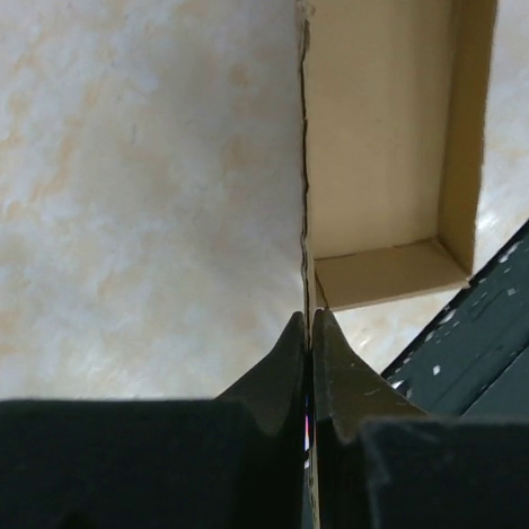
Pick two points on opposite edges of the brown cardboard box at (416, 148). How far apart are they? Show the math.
Real size ≈ 11.0 cm
Edge pixels: (306, 148), (482, 148)
Size in pixels = 482 - 306 = 176 px
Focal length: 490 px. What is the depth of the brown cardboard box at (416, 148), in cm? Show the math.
Depth = focal length · real size / size in pixels = 490 · 11.0 / 176 = 30.6 cm
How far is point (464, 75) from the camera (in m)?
0.31
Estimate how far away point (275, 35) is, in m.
0.30
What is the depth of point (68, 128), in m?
0.29
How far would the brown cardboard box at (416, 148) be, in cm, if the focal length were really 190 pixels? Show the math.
Depth = focal length · real size / size in pixels = 190 · 11.0 / 176 = 11.9 cm
